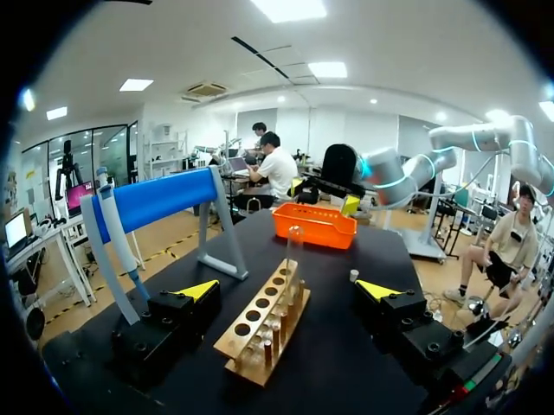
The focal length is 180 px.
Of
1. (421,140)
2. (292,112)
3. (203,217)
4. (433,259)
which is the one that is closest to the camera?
(203,217)

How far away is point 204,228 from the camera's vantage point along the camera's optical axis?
1.472ft

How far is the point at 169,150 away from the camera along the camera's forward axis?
394.3 cm

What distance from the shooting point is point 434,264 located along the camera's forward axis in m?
1.655

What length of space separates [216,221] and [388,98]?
4217 millimetres

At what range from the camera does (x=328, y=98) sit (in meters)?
3.834

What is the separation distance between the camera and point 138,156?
334.6 centimetres

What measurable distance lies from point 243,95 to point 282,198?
3.284m

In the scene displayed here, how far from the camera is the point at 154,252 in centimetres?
173.7

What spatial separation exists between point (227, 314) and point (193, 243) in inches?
79.02

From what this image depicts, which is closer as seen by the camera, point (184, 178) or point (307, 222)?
point (184, 178)

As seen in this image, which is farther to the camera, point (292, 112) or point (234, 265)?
point (292, 112)

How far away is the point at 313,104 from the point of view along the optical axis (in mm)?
4457

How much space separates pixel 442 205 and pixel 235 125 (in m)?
6.719

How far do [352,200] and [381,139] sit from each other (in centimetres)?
514.1

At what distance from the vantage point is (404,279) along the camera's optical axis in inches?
16.60

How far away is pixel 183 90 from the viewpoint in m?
2.944

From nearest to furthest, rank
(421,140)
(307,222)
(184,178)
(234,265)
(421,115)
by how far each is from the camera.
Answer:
(184,178) → (234,265) → (307,222) → (421,115) → (421,140)

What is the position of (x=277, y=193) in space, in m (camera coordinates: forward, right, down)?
(2.091, -0.095, -0.264)

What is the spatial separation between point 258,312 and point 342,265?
12.77 inches

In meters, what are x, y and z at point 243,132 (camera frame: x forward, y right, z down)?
(5.936, -1.496, -2.976)

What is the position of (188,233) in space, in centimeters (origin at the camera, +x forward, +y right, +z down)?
(228.2, -134.7, 24.2)
